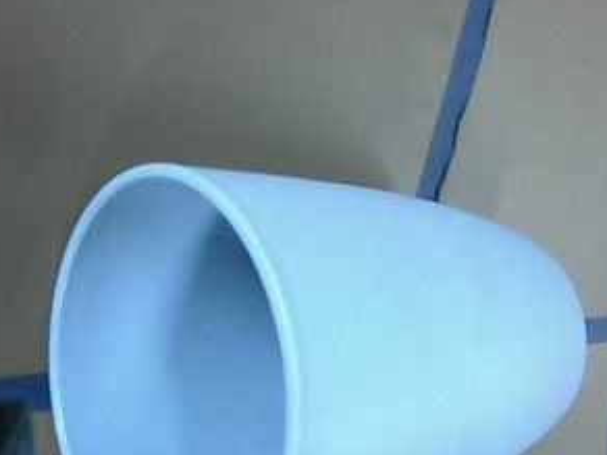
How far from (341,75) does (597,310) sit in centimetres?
15.0

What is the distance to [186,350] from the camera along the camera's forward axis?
0.692 feet

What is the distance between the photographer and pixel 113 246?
19.5 centimetres

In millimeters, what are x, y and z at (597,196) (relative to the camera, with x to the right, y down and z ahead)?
(92, -10, 311)

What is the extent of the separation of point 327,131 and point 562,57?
0.08 metres

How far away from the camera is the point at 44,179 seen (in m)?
0.20

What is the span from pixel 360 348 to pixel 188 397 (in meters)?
0.06

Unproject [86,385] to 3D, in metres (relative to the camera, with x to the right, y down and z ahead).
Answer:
(-0.044, 0.032, 0.196)

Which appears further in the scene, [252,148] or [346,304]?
[252,148]

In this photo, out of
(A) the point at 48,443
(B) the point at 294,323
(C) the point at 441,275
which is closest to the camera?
(B) the point at 294,323

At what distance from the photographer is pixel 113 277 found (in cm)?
19.8

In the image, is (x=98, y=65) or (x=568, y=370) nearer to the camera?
(x=98, y=65)

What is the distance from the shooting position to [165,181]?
0.614 ft

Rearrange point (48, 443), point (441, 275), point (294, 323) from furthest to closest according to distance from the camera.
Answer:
point (48, 443) → point (441, 275) → point (294, 323)

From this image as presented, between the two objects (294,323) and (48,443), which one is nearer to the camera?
(294,323)

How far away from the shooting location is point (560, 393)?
224 millimetres

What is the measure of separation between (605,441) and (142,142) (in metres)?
0.24

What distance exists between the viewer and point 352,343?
0.534 ft

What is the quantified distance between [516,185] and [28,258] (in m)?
0.15

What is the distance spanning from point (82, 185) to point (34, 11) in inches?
1.54

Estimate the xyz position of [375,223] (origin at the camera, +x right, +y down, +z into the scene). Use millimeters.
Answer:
(14, -1, 186)

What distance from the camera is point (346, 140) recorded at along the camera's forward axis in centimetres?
24.3

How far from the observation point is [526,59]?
10.62 inches
